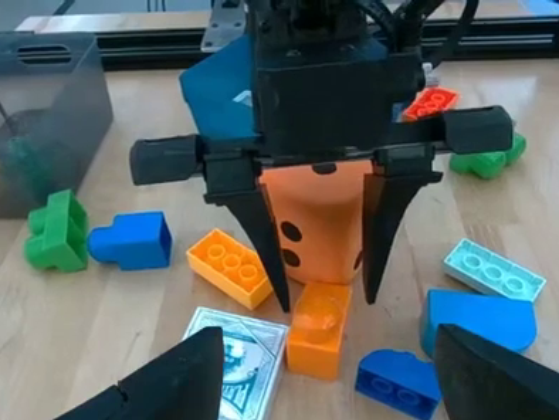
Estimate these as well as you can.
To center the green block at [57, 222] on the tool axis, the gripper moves 18.5 centimeters to the left and 3.7 centimeters down.
